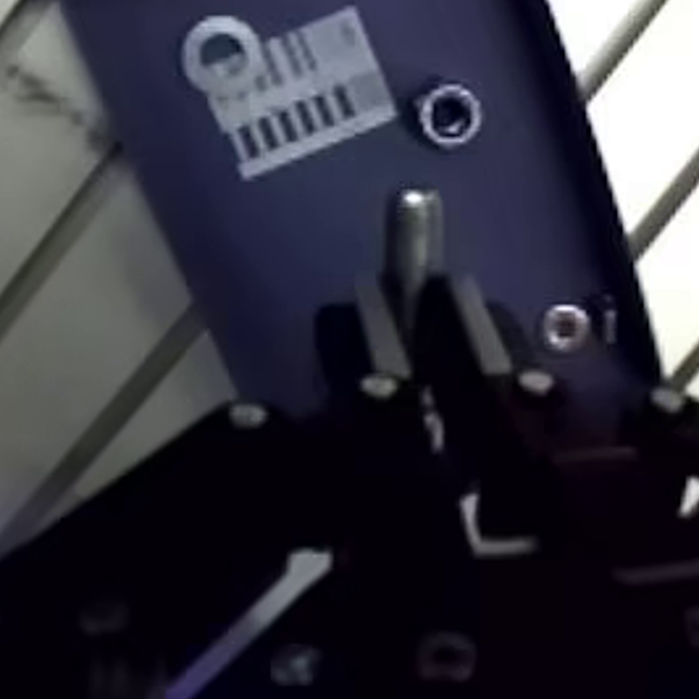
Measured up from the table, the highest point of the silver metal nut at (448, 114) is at 0.017 m.
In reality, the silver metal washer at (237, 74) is 0.023 m wide.
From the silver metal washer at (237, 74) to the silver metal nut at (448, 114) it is 0.064 m.
